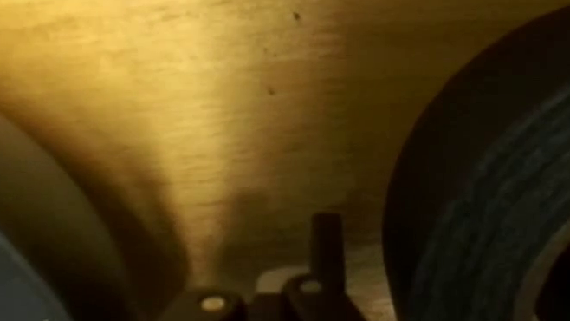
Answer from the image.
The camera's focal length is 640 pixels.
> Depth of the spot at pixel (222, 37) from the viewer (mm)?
Around 157 mm
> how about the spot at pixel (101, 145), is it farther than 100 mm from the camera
Yes
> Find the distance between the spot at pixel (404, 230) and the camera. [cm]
Around 14.2 cm
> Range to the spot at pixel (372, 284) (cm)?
Around 18.0 cm
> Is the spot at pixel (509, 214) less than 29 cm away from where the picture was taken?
Yes
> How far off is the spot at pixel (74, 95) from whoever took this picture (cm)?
Around 16.3 cm
